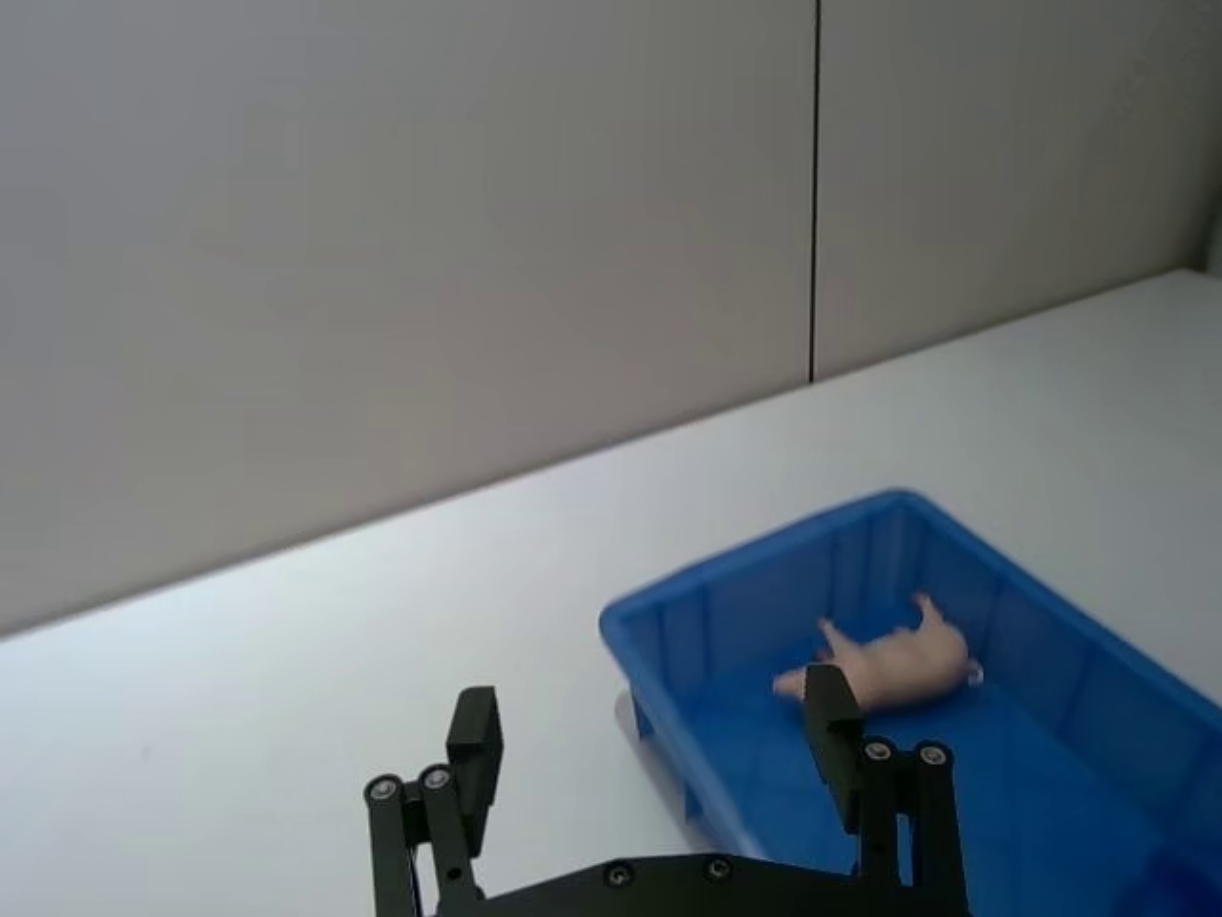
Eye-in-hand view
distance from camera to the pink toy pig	347 millimeters
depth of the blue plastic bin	317 millimeters
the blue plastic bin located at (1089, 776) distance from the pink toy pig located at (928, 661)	76 millimeters
